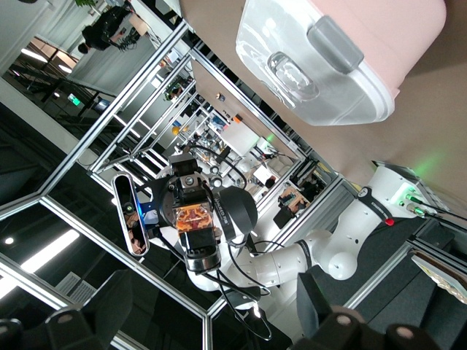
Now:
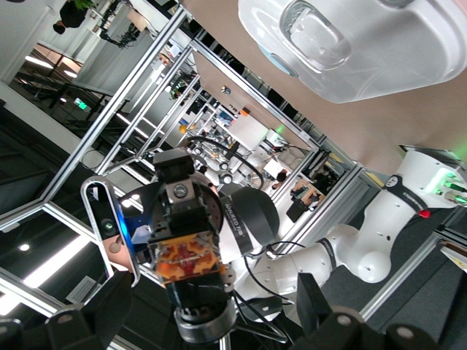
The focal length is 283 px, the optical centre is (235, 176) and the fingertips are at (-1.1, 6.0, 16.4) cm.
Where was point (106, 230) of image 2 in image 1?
[127, 211]
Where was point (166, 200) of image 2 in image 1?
[179, 187]
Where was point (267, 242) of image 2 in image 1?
[247, 231]
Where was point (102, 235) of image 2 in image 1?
[124, 214]
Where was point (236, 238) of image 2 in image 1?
[222, 226]
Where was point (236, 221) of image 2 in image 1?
[222, 212]
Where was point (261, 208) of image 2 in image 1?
[244, 203]
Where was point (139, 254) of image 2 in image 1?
[149, 231]
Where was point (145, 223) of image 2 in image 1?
[154, 208]
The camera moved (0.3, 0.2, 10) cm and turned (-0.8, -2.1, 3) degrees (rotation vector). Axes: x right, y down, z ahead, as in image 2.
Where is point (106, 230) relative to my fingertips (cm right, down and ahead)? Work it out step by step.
In image 1: (127, 211)
Lens distortion: small
Without the rotation = (127, 211) rotated by (0.8, 2.1, -3) degrees = (141, 212)
Shift in x = 141 - 106 = 35 px
Pixels from centre = 141 - 235 = -94 px
Depth = (focal length * move right - pixels from centre * move ahead) / shift = (283 * 0.3 - (-94) * 10) / 35 = (84.9 - (-940)) / 35 = 1024.9 / 35 = 29.3 cm
Right of the camera ~ -13.5 cm
Down from the camera ~ 5.7 cm
From the fingertips = (right, down, depth) - fingertips = (-13.5, 5.7, 29.3) - (-1.1, 6.0, 16.4) = (-12.4, -0.3, 12.9) cm
Is that point where the fingertips would close? no
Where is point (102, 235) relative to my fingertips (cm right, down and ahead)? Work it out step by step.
In image 1: (124, 214)
Lens distortion: small
Without the rotation = (124, 214) rotated by (0.8, 2.1, -3) degrees = (138, 215)
Shift in x = 138 - 102 = 36 px
Pixels from centre = 138 - 235 = -97 px
Depth = (focal length * move right - pixels from centre * move ahead) / shift = (283 * 0.3 - (-97) * 10) / 36 = (84.9 - (-970)) / 36 = 1054.9 / 36 = 29.3 cm
Right of the camera = (x - centre x) * depth / focal length = (102 - 235) * 29.3 / 283 = -13.8 cm
Down from the camera = (y - centre y) * depth / focal length = (235 - 176) * 29.3 / 283 = 6.1 cm
From the fingertips = (right, down, depth) - fingertips = (-13.8, 6.1, 29.3) - (-1.1, 6.0, 16.4) = (-12.7, 0.1, 12.9) cm
Is that point where the fingertips would close? no
